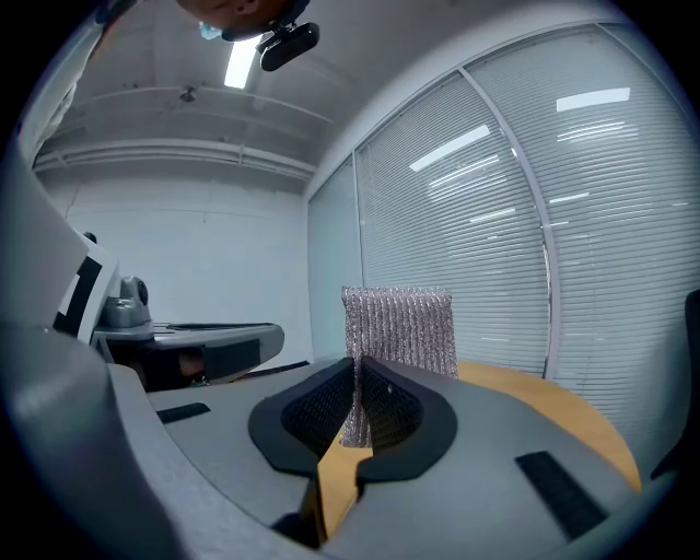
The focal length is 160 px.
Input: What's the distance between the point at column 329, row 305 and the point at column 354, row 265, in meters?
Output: 0.549 m
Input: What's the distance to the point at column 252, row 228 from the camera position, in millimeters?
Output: 1784 mm
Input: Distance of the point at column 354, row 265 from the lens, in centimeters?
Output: 127.1 cm
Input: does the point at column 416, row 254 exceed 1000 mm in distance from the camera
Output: no
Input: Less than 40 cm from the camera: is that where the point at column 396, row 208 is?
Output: no
